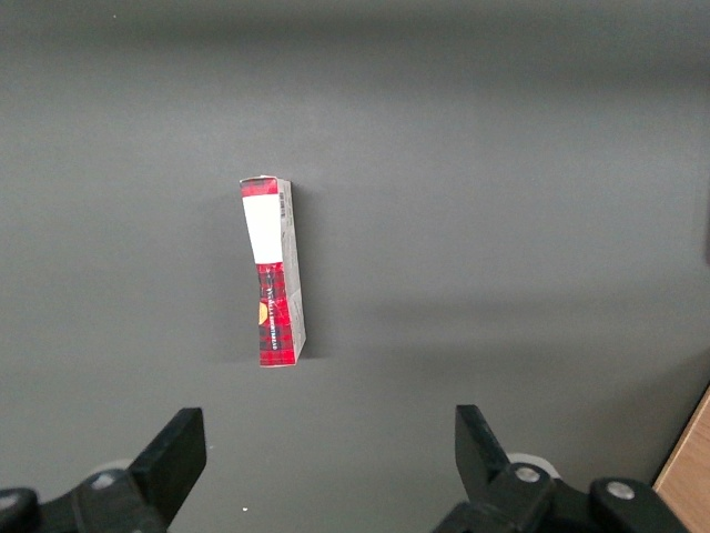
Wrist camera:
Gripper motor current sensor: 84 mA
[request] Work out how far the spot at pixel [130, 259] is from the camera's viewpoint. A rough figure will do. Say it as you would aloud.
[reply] fifty-four centimetres
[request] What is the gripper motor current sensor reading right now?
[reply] 84 mA
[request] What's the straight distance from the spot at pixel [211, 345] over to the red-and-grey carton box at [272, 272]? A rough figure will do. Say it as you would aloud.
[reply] seventeen centimetres
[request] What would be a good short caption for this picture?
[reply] Gripper approaching a tartan carton
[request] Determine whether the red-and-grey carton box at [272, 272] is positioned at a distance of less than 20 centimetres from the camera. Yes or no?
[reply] no
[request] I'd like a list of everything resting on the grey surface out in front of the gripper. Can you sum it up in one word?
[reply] Box
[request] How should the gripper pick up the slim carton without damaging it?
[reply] Grip its long sides gently
